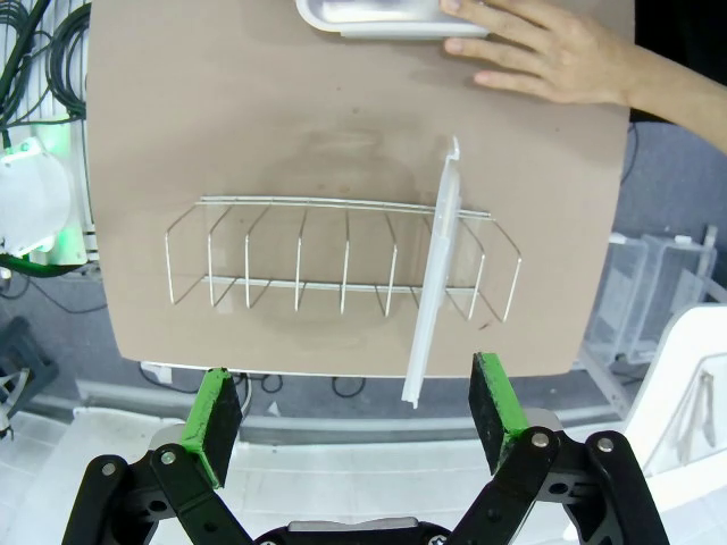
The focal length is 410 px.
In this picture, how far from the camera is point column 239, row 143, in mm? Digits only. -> 381
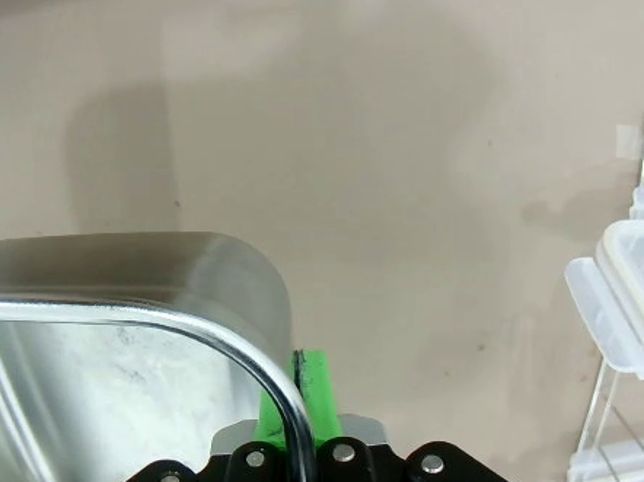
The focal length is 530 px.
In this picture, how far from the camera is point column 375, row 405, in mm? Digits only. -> 304
